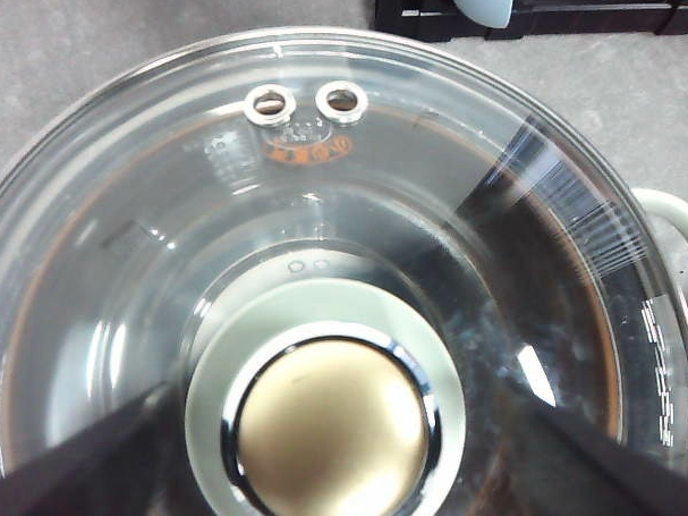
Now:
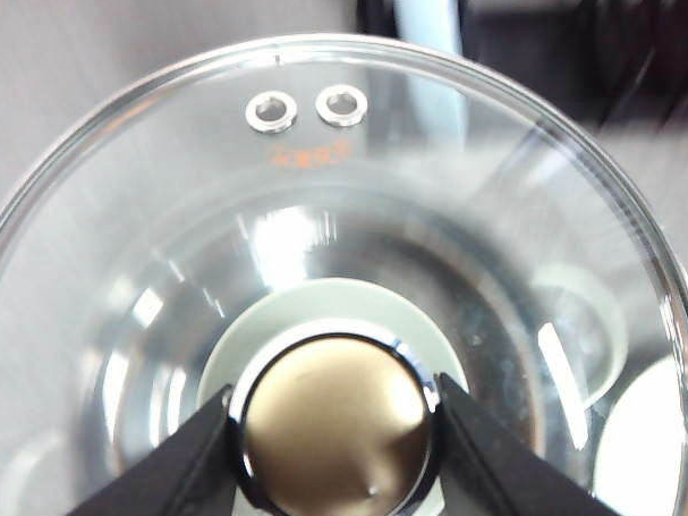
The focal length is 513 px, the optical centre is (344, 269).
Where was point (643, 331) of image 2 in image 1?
out of view
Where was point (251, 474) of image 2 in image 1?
moved
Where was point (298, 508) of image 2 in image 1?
moved
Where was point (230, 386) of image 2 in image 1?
moved
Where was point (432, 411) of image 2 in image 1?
moved
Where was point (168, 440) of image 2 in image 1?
on the gripper
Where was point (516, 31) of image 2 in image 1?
out of view
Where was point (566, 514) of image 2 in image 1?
on the gripper
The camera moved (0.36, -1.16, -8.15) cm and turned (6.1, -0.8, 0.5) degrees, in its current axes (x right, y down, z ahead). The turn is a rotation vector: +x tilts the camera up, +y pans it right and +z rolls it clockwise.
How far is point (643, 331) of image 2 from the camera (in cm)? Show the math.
Same point in image 1: out of view, so can't triangulate
Depth by eye ≈ 18.0 cm
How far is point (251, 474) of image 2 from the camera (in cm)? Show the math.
Same point in image 1: it moved, so can't triangulate
Depth by eye ≈ 10.6 cm
